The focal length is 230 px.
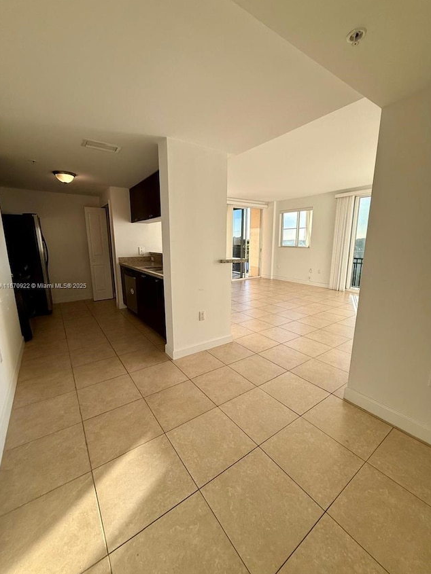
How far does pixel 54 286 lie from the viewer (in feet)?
16.2

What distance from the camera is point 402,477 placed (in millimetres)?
1307

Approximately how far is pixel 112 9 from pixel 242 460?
7.70ft

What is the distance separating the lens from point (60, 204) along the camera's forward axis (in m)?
4.86

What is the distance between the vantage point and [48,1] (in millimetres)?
942

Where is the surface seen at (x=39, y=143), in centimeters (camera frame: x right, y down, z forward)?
(-175, -143, 231)

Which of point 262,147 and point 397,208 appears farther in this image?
point 262,147

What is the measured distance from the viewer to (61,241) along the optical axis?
16.3 ft

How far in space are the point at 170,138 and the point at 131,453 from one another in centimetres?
258

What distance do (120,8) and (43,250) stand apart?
162 inches

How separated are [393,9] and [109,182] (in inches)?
152

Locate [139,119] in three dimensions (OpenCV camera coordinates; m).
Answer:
(-0.61, -1.36, 1.86)

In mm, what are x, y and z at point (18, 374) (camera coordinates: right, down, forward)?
(-1965, 874, 2323)

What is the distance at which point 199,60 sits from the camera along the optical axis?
4.14 ft

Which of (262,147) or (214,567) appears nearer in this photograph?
(214,567)

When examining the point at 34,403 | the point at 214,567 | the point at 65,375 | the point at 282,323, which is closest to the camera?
the point at 214,567

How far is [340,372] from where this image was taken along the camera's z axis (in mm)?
2338

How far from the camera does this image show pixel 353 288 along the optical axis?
6.06 m

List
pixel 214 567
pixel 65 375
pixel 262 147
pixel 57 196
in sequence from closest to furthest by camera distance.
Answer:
pixel 214 567, pixel 65 375, pixel 262 147, pixel 57 196

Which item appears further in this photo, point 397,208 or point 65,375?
point 65,375

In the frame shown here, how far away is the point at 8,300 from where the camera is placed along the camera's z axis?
248 cm

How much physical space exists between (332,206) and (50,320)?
6.77 metres

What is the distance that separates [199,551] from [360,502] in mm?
824
